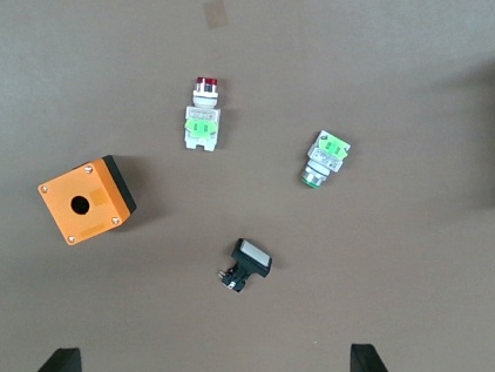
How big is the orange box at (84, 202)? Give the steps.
Actual size ~ 9.0 cm
Endpoints: (53, 217), (125, 183)
Size in the image = sqrt((125 - 53)**2 + (217 - 183)**2) = 80 px
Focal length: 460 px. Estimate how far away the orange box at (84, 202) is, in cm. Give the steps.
Depth = focal length * actual size / size in the image = 460 * 9.0 / 80 = 51.8 cm
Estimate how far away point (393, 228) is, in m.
0.566
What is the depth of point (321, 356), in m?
0.610
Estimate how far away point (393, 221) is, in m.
0.563
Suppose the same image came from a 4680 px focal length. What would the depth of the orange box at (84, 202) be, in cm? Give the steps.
Depth = focal length * actual size / size in the image = 4680 * 9.0 / 80 = 526.5 cm
